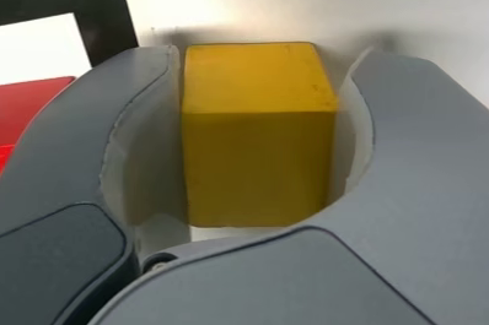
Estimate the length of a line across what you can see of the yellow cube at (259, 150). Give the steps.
Real span ≈ 5.4 cm
Edge pixels: (259, 44), (259, 226)
Span in pixels = 226 − 44 = 182 px
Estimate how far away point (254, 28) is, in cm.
15.2
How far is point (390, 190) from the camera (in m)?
0.07
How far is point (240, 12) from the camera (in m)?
0.15
